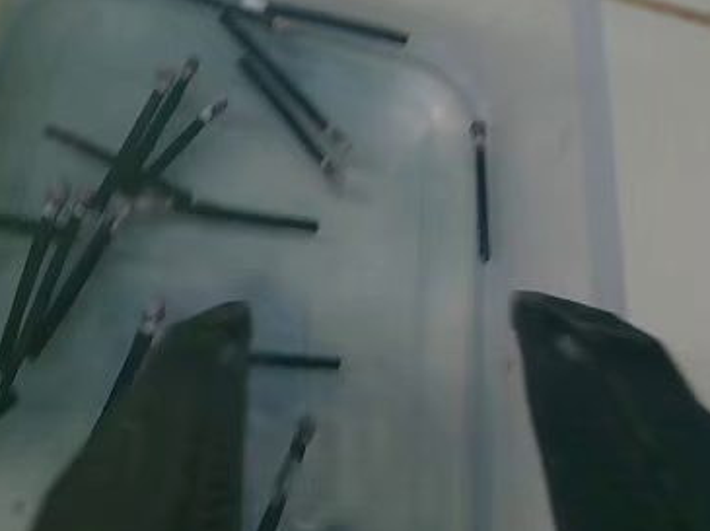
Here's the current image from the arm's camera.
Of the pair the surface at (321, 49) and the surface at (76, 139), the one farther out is the surface at (321, 49).
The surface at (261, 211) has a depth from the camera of 18.6 centimeters.
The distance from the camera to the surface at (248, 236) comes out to 18.2 centimeters.
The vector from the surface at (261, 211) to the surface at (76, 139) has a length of 4.6 centimeters.
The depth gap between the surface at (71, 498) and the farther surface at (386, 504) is 10.7 centimeters.
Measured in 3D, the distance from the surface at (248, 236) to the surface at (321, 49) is 5.8 centimeters.
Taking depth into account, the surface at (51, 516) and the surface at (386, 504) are 11.7 centimeters apart.
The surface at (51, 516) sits 6.3 centimeters from the camera.
